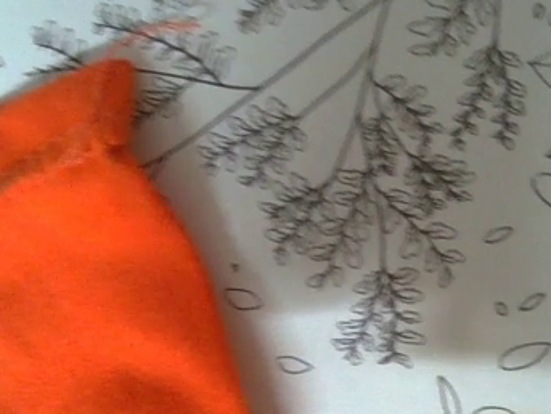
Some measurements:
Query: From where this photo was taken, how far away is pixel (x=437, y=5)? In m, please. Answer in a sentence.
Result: The distance from the camera to pixel (x=437, y=5) is 0.104 meters.
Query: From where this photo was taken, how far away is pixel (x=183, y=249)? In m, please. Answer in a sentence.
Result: The distance from the camera to pixel (x=183, y=249) is 0.114 meters.
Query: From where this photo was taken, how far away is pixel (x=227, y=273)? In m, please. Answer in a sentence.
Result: The distance from the camera to pixel (x=227, y=273) is 0.115 meters.
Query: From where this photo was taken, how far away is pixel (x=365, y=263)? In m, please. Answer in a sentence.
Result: The distance from the camera to pixel (x=365, y=263) is 0.110 meters.
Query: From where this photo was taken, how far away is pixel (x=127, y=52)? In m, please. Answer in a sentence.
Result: The distance from the camera to pixel (x=127, y=52) is 0.115 meters.
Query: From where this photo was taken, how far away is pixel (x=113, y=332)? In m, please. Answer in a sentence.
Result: The distance from the camera to pixel (x=113, y=332) is 0.117 meters.
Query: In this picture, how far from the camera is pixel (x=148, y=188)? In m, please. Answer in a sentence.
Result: The distance from the camera to pixel (x=148, y=188) is 0.115 meters.
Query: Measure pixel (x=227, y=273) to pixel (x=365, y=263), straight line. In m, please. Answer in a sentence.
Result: The vector from pixel (x=227, y=273) to pixel (x=365, y=263) has a length of 0.025 meters.
